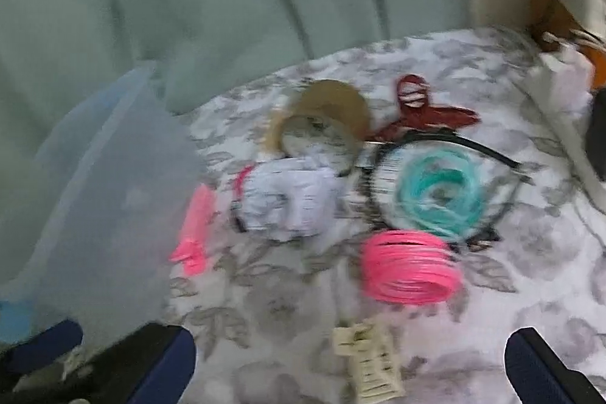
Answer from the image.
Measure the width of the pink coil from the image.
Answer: approx. 0.068 m
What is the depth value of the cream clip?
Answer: approx. 0.235 m
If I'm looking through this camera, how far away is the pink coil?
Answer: approx. 0.233 m
